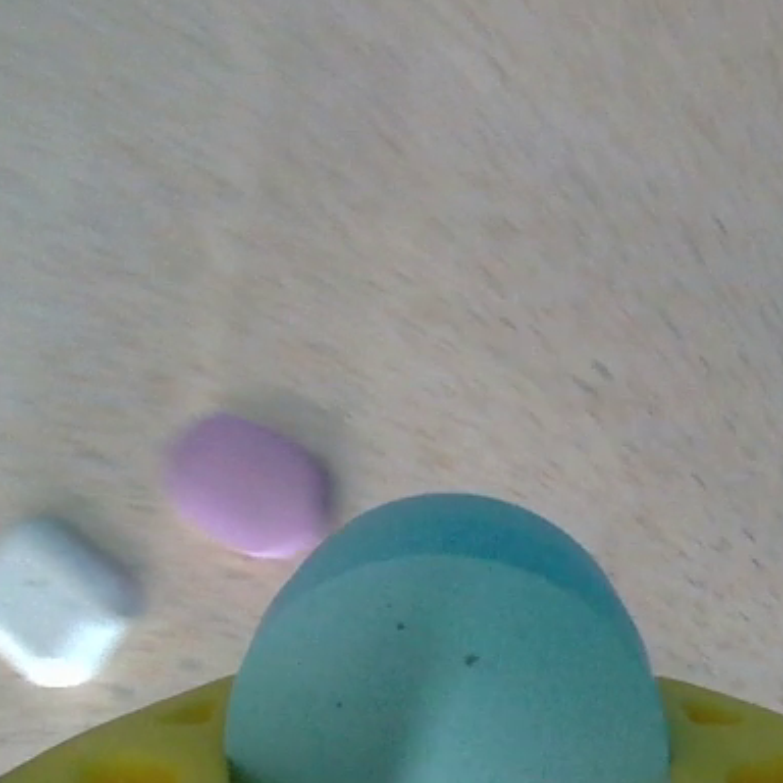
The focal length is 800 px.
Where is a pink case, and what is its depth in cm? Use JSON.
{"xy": [247, 484], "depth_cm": 27.0}
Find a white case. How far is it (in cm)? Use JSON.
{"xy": [49, 600], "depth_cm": 27.6}
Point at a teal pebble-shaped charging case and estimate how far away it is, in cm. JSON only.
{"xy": [443, 665], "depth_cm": 6.8}
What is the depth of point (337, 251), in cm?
31.4
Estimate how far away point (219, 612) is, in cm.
28.7
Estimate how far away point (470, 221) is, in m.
0.308
